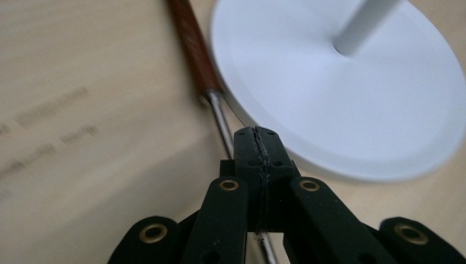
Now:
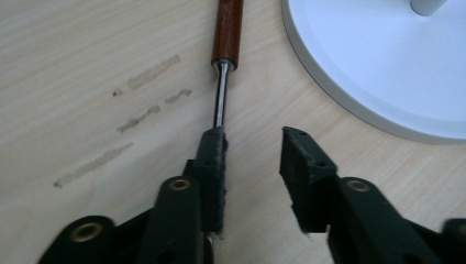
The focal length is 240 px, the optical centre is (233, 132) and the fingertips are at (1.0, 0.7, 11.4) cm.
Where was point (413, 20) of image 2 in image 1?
[336, 58]
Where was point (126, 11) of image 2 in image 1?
[31, 37]
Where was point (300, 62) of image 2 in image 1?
[224, 98]
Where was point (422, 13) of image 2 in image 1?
[344, 52]
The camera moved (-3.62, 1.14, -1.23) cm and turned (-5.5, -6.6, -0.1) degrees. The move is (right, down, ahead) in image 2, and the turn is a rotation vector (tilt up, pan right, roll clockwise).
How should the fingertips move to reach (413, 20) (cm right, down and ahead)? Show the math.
In image 1: (336, 58)
Lens distortion: small
Without the rotation = (336, 58) rotated by (5.5, 6.6, 0.1) degrees = (375, 27)
Parallax in x = 375 - 413 = -38 px
Pixels from centre = 375 - 233 = 142 px
Depth = (focal length * move right - pixels from centre * move ahead) / parallax = (240 * (-3.62) - 142 * (-1.23)) / (-38) = (-868.8 - (-174.66)) / (-38) = -694.14 / (-38) = 18.3 cm
Right of the camera ~ 14.0 cm
Down from the camera ~ -8.6 cm
From the fingertips = (right, down, depth) - fingertips = (14.0, -8.6, 18.3) - (1.0, 0.7, 11.4) = (13.0, -9.3, 6.9) cm
Between the fingers? no
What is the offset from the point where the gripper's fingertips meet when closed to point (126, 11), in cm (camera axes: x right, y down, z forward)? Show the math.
In image 1: (31, 37)
Lens distortion: small
Without the rotation = (31, 37) rotated by (5.5, 6.6, 0.1) degrees = (67, 18)
Parallax in x = 67 - 126 = -59 px
Pixels from centre = 67 - 233 = -166 px
Depth = (focal length * move right - pixels from centre * move ahead) / parallax = (240 * (-3.62) - (-166) * (-1.23)) / (-59) = (-868.8 - 204.18) / (-59) = -1072.98 / (-59) = 18.2 cm
Right of the camera = (x - centre x) * depth / focal length = (126 - 233) * 18.2 / 240 = -8.1 cm
Down from the camera = (y - centre y) * depth / focal length = (11 - 132) * 18.2 / 240 = -9.2 cm
From the fingertips = (right, down, depth) - fingertips = (-8.1, -9.2, 18.2) - (1.0, 0.7, 11.4) = (-9.1, -9.9, 6.8) cm
Between the fingers? no
